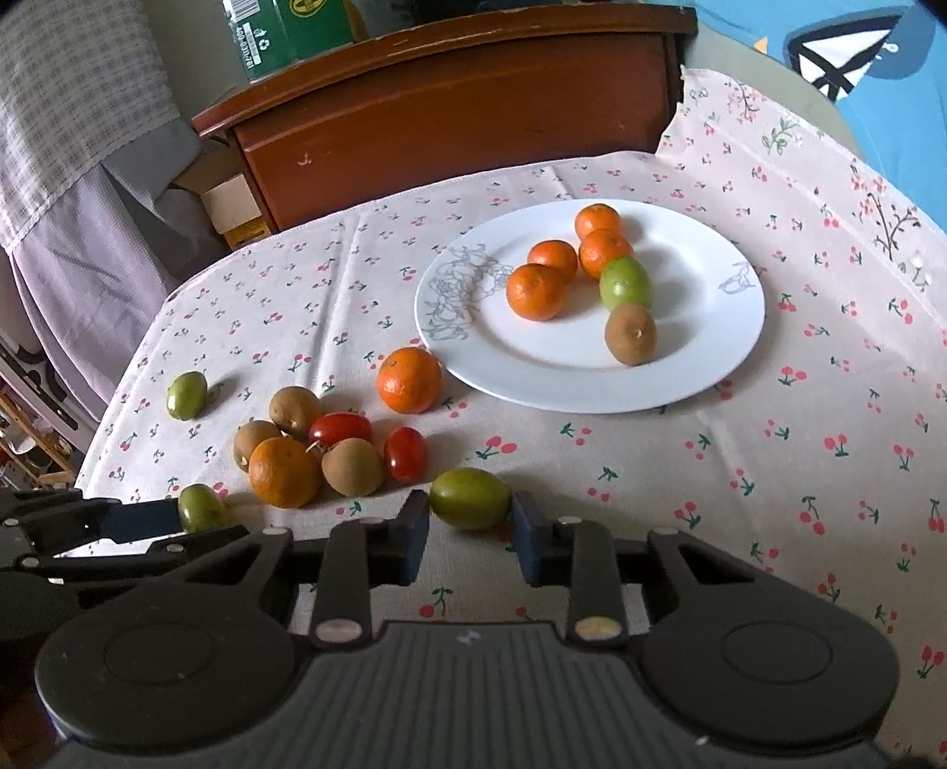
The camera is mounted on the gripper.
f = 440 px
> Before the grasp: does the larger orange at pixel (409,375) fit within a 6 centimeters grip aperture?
yes
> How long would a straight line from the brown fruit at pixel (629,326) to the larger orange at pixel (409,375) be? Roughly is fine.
10 centimeters
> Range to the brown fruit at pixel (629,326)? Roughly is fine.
19 centimeters
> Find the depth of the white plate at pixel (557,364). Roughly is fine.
21 centimeters
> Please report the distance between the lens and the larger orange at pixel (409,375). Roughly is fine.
20 centimeters
